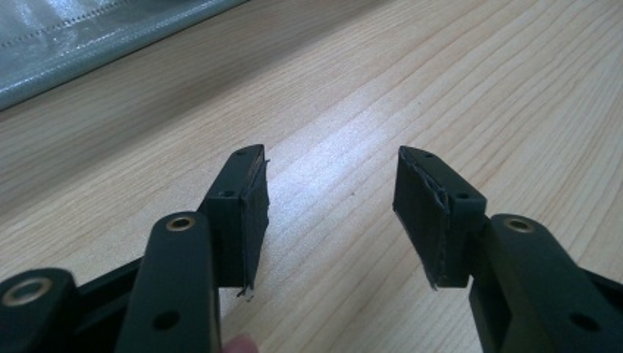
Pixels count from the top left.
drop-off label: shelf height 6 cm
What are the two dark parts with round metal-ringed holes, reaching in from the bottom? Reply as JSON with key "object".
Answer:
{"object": "gripper jaws"}
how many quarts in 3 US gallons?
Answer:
12 quarts
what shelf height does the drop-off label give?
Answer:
The label gives a shelf height of 6 cm.
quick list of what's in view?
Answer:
two black gripper jaws, pale wood-grain surface, shiny grey item with stitching, bit of something pink
How much further from the camera does the spot at pixel x=437, y=312 appear to be than the spot at pixel x=40, y=278, in mm? A rough figure will do. Answer in a sentence.
Answer:
The front-to-back separation from the spot at pixel x=40, y=278 back to the spot at pixel x=437, y=312 is 62 millimeters.
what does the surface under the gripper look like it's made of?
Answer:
wood or wood-grain laminate
